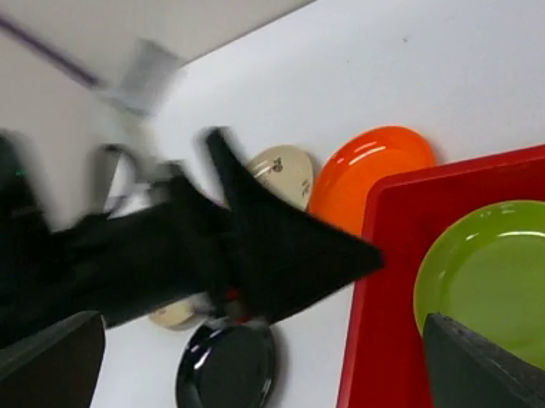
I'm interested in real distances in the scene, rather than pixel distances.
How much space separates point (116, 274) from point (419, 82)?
1.517 ft

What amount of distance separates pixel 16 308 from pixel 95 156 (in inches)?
33.38

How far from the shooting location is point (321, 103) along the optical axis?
2.388ft

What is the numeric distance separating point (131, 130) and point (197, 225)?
0.064 meters

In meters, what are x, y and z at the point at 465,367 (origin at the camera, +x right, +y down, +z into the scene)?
(0.039, 0.033, 0.110)

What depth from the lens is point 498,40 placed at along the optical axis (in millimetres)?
589

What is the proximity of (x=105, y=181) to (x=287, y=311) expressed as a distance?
85.6 centimetres

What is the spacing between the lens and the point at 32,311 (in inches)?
10.25

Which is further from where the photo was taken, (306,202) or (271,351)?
(306,202)

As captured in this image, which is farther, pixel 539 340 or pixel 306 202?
pixel 306 202

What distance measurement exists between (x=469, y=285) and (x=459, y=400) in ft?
1.204

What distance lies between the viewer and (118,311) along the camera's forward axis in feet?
0.929

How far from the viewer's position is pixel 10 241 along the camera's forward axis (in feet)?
0.776

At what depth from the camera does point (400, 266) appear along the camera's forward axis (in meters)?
0.491

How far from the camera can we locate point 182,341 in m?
0.697

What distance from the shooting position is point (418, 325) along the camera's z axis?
1.487 ft

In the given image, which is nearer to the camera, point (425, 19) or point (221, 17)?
point (425, 19)

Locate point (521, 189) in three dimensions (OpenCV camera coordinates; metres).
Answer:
(0.199, -0.011, 0.447)

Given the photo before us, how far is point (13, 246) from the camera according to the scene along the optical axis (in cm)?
23.9

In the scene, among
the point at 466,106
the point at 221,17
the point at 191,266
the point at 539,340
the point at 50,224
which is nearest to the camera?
the point at 50,224

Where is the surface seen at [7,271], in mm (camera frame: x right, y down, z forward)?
(-114, 29, 242)

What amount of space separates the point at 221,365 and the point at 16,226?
0.426m

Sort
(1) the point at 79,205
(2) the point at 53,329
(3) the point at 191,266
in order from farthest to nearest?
(1) the point at 79,205 → (3) the point at 191,266 → (2) the point at 53,329
